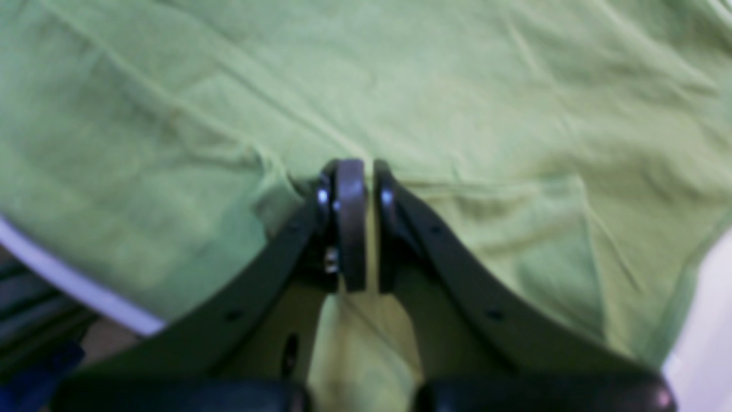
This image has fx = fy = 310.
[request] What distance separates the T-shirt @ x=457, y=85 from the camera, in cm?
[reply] 14.2
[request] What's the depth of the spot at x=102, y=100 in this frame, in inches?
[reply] 5.0
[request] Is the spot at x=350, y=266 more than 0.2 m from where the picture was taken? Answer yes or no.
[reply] no
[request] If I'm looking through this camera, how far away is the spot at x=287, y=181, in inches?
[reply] 5.3
